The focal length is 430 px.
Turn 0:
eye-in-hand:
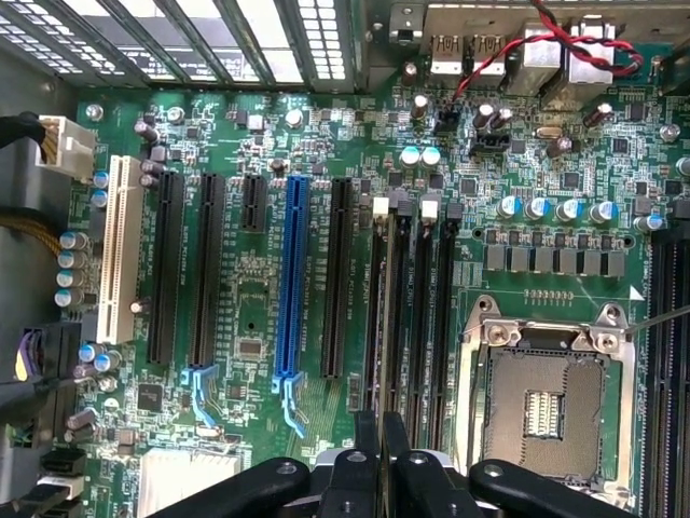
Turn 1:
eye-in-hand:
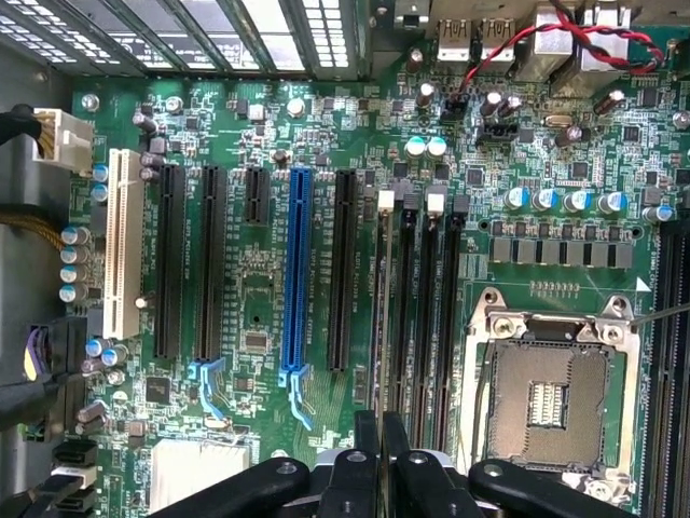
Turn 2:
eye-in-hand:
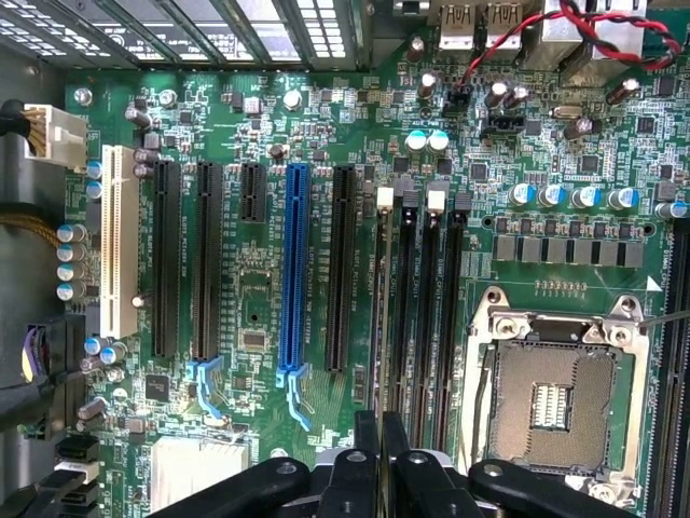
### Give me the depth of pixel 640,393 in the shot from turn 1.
Somewhere near 190 millimeters.

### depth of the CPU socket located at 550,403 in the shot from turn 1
The camera is 192 millimeters from the CPU socket located at 550,403 in the shot from turn 1.

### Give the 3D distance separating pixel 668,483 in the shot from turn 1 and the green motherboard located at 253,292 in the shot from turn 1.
Roughly 208 millimeters in a straight line.

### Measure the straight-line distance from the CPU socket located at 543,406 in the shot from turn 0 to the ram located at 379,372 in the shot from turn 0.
Around 76 millimeters.

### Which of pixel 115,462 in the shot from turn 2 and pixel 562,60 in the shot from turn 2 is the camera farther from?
I'd go with pixel 115,462 in the shot from turn 2.

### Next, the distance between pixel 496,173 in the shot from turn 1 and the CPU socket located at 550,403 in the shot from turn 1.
Best guess: 107 millimeters.

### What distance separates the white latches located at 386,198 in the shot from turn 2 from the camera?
That's 172 millimeters.

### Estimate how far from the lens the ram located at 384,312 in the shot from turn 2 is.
It's roughly 189 millimeters from the lens.

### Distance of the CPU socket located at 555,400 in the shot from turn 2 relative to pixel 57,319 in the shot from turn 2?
~228 millimeters

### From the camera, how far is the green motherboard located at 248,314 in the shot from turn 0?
It's roughly 203 millimeters from the lens.

